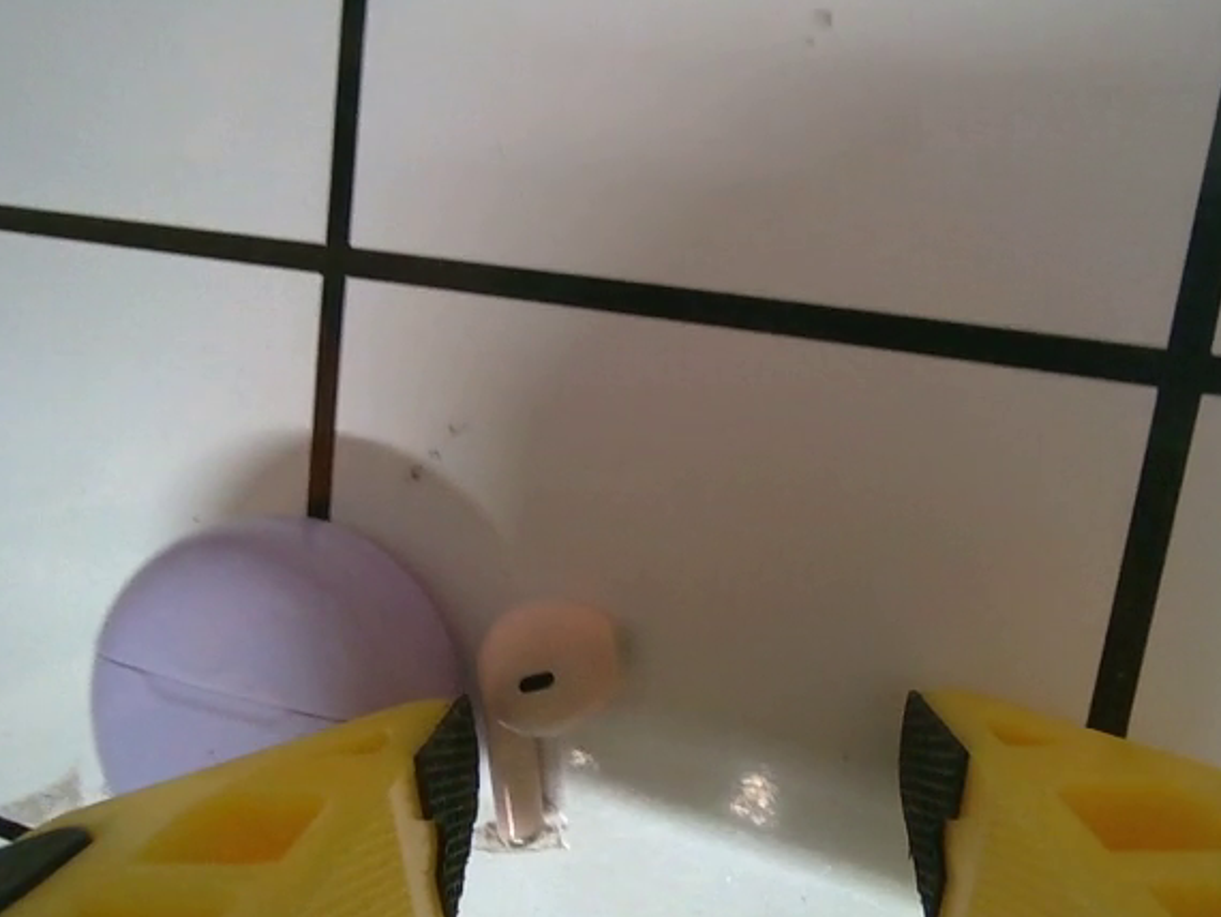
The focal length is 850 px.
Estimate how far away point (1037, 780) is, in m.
0.069
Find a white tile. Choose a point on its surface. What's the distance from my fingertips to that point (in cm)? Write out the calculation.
Where the fingertips would meet: pixel (686, 741), depth ~ 9.3 cm
White tile: pixel (909, 110), depth ~ 8.8 cm
Ahead = object depth - fingertip depth = 8.8 - 9.3 = -0.5 cm
Right of the fingertips ~ 2.3 cm
Down from the fingertips ~ -6.8 cm
Total distance = sqrt(ahead**2 + right**2 + down**2) = sqrt((-0.5)**2 + 2.3**2 + (-6.8)**2) = 7.2 cm
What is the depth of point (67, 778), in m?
0.135
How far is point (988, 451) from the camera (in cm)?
9.0
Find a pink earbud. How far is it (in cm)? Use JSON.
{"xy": [547, 656], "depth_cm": 9.7}
